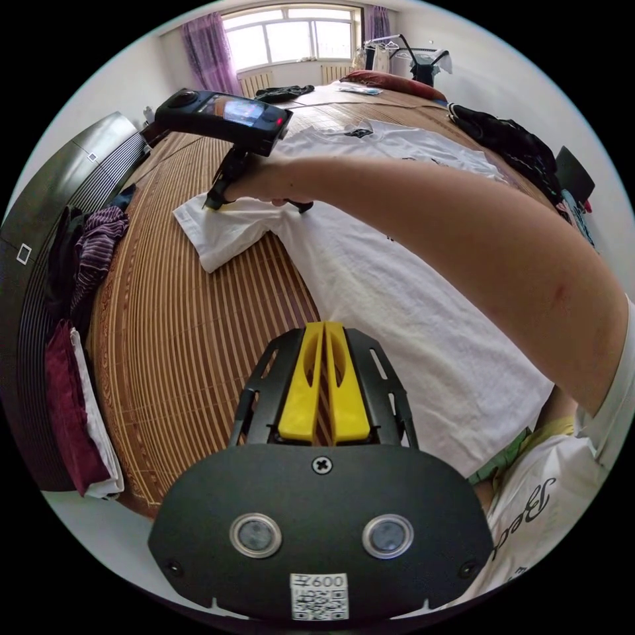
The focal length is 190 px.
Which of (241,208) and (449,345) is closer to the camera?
(449,345)

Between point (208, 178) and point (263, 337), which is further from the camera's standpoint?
point (208, 178)

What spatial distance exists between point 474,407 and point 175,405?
481mm

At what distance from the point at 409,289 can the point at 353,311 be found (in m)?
0.10

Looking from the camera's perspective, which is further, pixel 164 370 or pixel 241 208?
pixel 241 208

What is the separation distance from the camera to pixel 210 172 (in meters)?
0.40

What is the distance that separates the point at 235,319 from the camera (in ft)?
0.91

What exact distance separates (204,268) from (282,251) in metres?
0.15

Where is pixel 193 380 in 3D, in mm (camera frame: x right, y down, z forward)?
(-205, 88, 252)

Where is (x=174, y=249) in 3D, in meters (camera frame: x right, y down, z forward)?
(-0.335, -0.170, 0.328)

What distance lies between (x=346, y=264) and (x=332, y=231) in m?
0.07

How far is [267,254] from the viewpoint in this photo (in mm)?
305

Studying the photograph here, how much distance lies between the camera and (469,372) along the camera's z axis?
0.23m

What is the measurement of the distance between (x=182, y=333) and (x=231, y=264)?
14.9 centimetres

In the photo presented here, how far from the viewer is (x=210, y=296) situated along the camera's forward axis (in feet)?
0.95

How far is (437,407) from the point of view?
22.0 cm

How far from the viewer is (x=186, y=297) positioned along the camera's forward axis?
29.1 cm

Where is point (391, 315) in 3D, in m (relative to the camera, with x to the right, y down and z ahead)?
(0.100, -0.013, 0.259)

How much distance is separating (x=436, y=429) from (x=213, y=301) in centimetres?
40.1

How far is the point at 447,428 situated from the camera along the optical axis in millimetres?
211

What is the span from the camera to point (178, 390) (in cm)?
24.7
